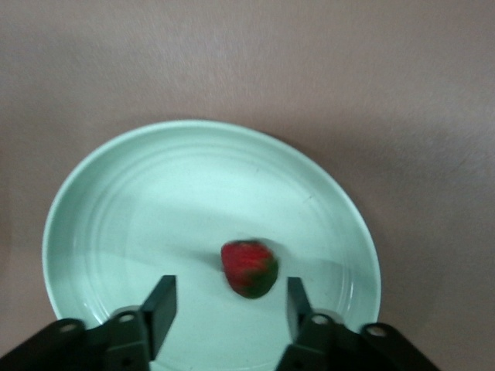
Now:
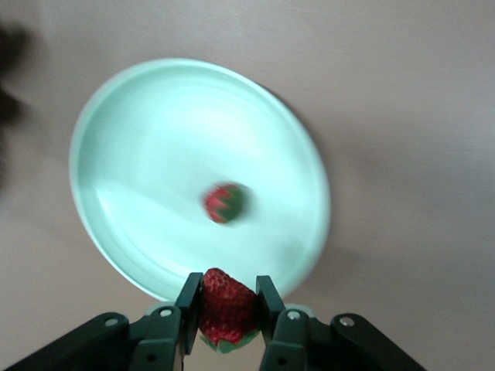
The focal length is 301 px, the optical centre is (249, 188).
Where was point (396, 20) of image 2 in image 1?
[415, 31]
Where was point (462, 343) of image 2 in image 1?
out of view
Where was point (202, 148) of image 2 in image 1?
[207, 218]
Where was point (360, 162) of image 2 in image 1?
[403, 200]
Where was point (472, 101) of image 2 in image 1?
out of view
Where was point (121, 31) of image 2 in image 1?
[85, 99]
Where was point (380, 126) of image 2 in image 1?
[418, 154]
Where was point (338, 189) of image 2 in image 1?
[381, 236]
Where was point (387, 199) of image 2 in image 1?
[442, 236]
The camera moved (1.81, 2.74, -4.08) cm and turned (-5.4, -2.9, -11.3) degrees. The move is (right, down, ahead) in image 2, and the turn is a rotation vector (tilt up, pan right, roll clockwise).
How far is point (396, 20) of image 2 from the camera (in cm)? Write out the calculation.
Match in image 1: (415, 31)
Lens distortion: small
Without the rotation = (415, 31) rotated by (5.4, 2.9, 11.3) degrees = (478, 28)
Disparity in x = 478 − 396 = 82 px
Pixels from centre = 478 − 249 = 229 px
Depth = (focal length × move right − pixels from centre × move ahead) ÷ disparity = (301 × 1.81 − 229 × (-4.08)) ÷ 82 = (544.81 − (-934.32)) ÷ 82 = 1479.13 ÷ 82 = 18.0 cm
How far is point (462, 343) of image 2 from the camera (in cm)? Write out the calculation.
Match in image 1: out of view, so can't triangulate
Estimated depth ≈ 23.8 cm
